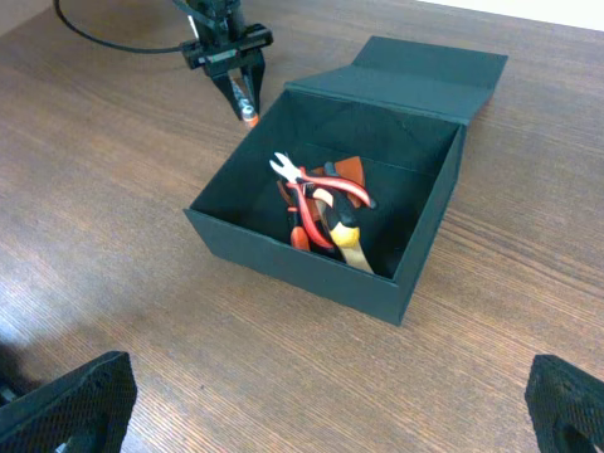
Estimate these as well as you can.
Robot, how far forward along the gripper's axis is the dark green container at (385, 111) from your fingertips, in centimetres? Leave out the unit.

34.8

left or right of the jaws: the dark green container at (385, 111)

right

